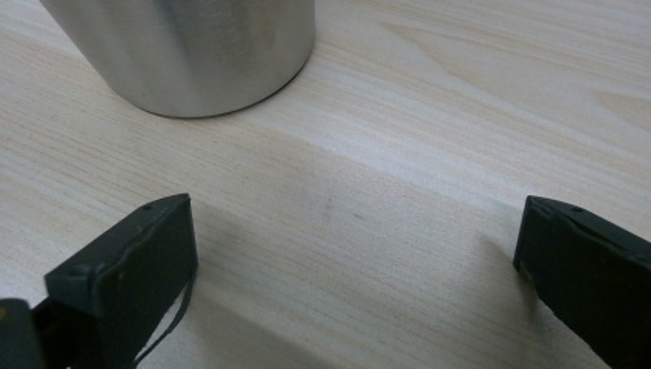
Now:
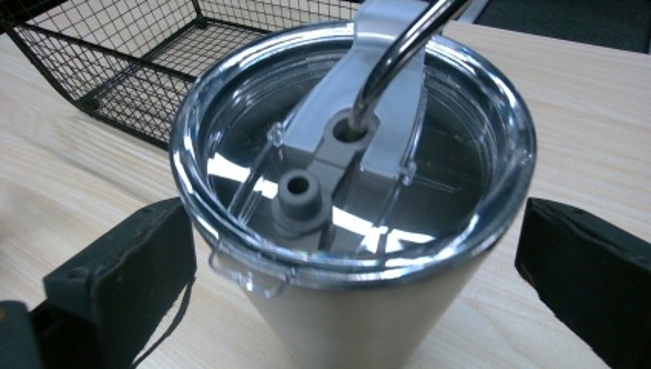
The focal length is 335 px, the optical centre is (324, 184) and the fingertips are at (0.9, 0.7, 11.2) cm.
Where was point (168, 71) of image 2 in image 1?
out of view
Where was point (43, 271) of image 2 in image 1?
out of view
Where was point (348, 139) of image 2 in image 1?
out of view
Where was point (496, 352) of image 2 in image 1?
[422, 76]
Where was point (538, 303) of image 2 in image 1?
[489, 27]
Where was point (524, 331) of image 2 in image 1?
[466, 54]
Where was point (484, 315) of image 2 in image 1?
[411, 40]
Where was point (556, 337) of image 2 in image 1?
[510, 59]
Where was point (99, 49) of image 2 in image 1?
out of view
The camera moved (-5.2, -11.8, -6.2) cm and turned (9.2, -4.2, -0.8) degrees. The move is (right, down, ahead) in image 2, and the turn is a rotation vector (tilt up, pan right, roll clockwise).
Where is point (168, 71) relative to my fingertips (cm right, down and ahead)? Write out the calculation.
Match in image 1: out of view, so can't triangulate
Depth by eye ≈ 21.3 cm
Right of the camera ≈ -10.1 cm
Down from the camera ≈ -7.2 cm
From the fingertips = (right, down, depth) - fingertips = (-10.1, -7.2, 21.3) - (0.9, 0.7, 11.2) = (-11.0, -7.9, 10.1) cm
If I closed now, would that point be between the fingertips? no
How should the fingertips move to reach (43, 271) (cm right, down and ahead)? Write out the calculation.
Match in image 1: out of view, so can't triangulate
Depth by eye ≈ 24.1 cm
Right of the camera ≈ -20.5 cm
Down from the camera ≈ 6.3 cm
From the fingertips = (right, down, depth) - fingertips = (-20.5, 6.3, 24.1) - (0.9, 0.7, 11.2) = (-21.4, 5.6, 12.9) cm
If I closed now, would that point be between the fingertips? no
